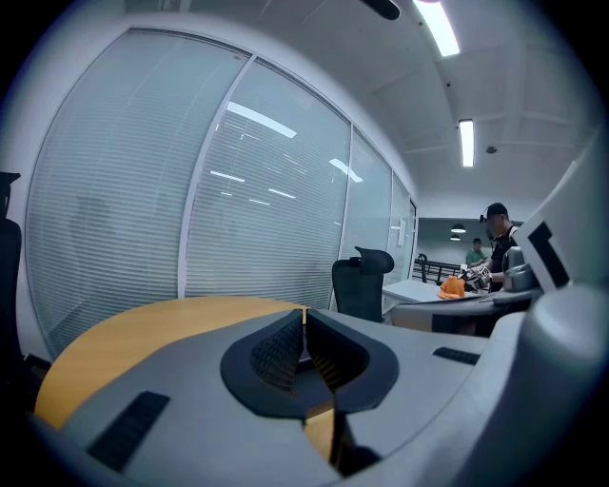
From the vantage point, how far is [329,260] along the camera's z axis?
113.1 centimetres

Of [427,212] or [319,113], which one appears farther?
[427,212]

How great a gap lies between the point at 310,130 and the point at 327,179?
38.6 centimetres

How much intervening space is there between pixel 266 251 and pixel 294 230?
0.222 m

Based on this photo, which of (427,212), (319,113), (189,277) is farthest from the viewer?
(427,212)

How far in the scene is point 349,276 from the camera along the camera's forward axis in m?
0.794

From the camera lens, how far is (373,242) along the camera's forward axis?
1.600 m

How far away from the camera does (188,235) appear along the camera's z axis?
21.49 inches

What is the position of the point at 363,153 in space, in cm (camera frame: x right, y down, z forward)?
(64.8, -96.8, 134.2)

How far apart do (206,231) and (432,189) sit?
4714 millimetres

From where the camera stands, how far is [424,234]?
11.102 ft

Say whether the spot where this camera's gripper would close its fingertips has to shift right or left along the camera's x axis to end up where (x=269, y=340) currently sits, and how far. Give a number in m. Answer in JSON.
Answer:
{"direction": "left", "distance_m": 0.026}

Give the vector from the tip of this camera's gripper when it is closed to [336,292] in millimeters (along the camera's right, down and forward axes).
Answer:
(168, 207, 614)

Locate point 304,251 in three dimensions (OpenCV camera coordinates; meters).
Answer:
(0.007, 0.057, 0.960)

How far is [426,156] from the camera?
256.9cm

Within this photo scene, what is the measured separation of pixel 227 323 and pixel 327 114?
1568 millimetres

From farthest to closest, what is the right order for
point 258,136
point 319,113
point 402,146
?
point 402,146, point 319,113, point 258,136

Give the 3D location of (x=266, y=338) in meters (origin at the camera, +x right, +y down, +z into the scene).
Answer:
(-0.019, 0.050, 0.067)

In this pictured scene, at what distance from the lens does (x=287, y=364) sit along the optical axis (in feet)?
0.260

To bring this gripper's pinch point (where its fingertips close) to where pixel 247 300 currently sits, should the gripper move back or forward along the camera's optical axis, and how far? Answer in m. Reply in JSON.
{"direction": "forward", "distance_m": 0.552}

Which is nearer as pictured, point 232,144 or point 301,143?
point 232,144

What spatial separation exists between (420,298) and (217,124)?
1810mm

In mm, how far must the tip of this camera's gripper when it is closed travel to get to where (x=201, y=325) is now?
488

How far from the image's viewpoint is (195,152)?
51.0 cm

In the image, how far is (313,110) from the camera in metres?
0.888

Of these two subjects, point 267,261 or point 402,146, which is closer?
point 267,261

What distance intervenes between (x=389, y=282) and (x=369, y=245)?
3.845 ft
